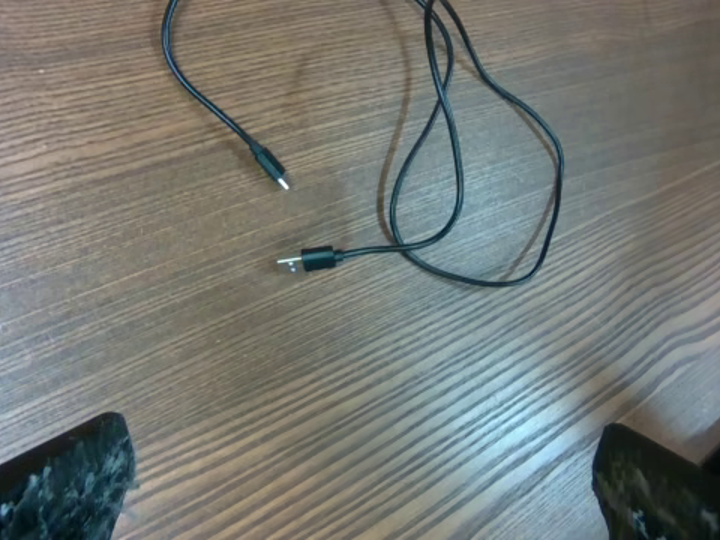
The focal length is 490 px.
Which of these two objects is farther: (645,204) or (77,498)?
(645,204)

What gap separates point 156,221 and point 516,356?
23.0 centimetres

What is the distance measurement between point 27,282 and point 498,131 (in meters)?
0.274

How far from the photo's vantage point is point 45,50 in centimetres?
21.3

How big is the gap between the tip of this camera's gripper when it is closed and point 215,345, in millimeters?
159

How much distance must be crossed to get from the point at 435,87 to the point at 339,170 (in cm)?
8.6

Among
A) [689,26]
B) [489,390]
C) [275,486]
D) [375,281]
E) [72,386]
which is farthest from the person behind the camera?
[689,26]

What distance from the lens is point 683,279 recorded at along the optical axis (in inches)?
15.45

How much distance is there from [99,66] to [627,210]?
35.8 centimetres

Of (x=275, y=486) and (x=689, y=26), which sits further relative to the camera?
(x=689, y=26)

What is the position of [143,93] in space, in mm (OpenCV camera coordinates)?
(-101, -82, 229)

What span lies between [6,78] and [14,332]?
107mm

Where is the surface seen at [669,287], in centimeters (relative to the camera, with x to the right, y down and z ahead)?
(25.0, 1.4, 38.4)

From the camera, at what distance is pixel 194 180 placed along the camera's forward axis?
237mm

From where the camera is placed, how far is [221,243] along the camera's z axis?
0.241m

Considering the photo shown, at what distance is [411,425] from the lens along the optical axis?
0.281 meters

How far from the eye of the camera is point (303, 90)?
0.859 feet

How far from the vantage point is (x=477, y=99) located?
31.1 cm

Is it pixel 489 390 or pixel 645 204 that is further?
pixel 645 204

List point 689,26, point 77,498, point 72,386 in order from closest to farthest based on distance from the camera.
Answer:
point 77,498 < point 72,386 < point 689,26

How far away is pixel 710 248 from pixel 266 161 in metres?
0.387

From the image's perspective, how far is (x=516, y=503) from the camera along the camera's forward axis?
31.2 cm

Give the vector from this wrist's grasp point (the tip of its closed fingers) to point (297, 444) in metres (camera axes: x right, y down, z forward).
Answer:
(-0.033, 0.057, 0.157)

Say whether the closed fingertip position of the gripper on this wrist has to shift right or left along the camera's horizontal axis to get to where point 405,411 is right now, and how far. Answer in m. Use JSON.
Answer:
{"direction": "right", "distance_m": 0.025}

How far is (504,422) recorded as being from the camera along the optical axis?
1.015 feet

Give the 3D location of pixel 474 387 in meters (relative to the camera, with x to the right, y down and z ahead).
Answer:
(0.071, 0.073, 0.301)

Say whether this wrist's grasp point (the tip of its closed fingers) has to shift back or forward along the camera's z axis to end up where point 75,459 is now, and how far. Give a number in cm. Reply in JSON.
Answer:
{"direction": "back", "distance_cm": 1.7}
